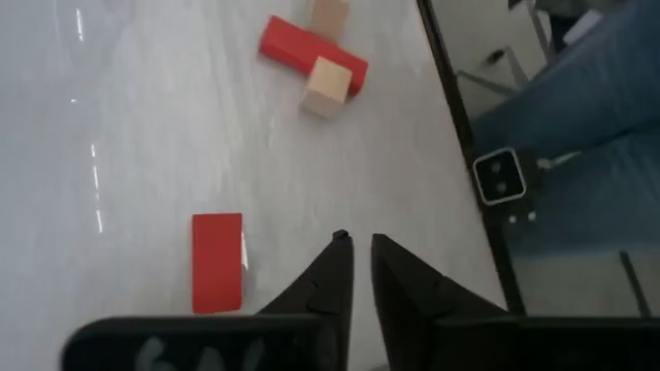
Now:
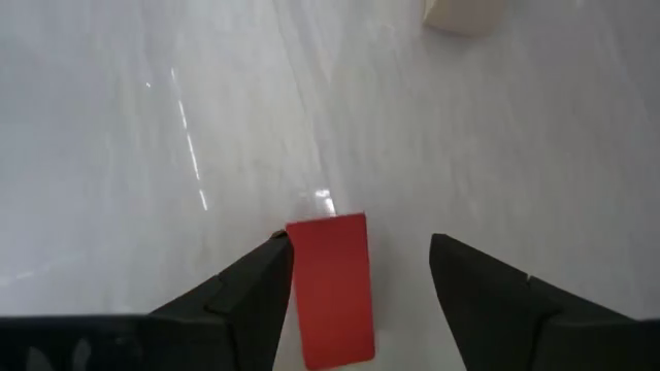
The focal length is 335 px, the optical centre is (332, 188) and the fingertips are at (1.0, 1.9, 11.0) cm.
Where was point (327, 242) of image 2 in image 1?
[217, 231]
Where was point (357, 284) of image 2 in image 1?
[233, 259]
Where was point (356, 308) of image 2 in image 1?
[230, 272]
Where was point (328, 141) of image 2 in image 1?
[228, 175]
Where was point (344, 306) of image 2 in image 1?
[223, 270]
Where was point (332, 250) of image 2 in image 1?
[220, 236]
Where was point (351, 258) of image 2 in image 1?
[230, 241]
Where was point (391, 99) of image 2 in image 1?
[272, 151]
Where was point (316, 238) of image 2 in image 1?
[210, 226]
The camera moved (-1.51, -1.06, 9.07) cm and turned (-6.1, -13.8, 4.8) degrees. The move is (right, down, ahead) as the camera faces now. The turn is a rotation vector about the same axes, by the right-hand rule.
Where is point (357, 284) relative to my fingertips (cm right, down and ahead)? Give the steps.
Match in image 1: (233, 259)
Lens distortion: small
Without the rotation = (233, 259) rotated by (6.1, 13.8, -4.8) degrees = (322, 225)
Disparity in y = 225 - 284 = -59 px
Pixels from centre = 225 - 188 = 37 px
Depth = (focal length · move down - pixels from centre · move ahead) / disparity = (335 · (-1.06) - 37 · 9.07) / (-59) = (-355.1 - 335.59) / (-59) = -690.69 / (-59) = 11.7 cm
Right of the camera = (x - centre x) · depth / focal length = (357 - 332) · 11.7 / 335 = 0.9 cm
Down from the camera = (y - centre y) · depth / focal length = (284 - 188) · 11.7 / 335 = 3.4 cm
From the fingertips = (right, down, depth) - fingertips = (0.9, 3.4, 11.7) - (1.0, 1.9, 11.0) = (-0.1, 1.5, 0.7) cm
Between the fingers? maybe
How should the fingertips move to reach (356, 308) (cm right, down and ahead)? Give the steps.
Match in image 1: (230, 272)
Lens distortion: small
Without the rotation = (230, 272) rotated by (6.1, 13.8, -4.8) degrees = (320, 237)
Disparity in y = 237 - 308 = -71 px
Pixels from centre = 237 - 188 = 49 px
Depth = (focal length · move down - pixels from centre · move ahead) / disparity = (335 · (-1.06) - 49 · 9.07) / (-71) = (-355.1 - 444.43) / (-71) = -799.53 / (-71) = 11.3 cm
Right of the camera = (x - centre x) · depth / focal length = (356 - 332) · 11.3 / 335 = 0.8 cm
Down from the camera = (y - centre y) · depth / focal length = (308 - 188) · 11.3 / 335 = 4.0 cm
From the fingertips = (right, down, depth) - fingertips = (0.8, 4.0, 11.3) - (1.0, 1.9, 11.0) = (-0.2, 2.1, 0.3) cm
Between the fingers? no
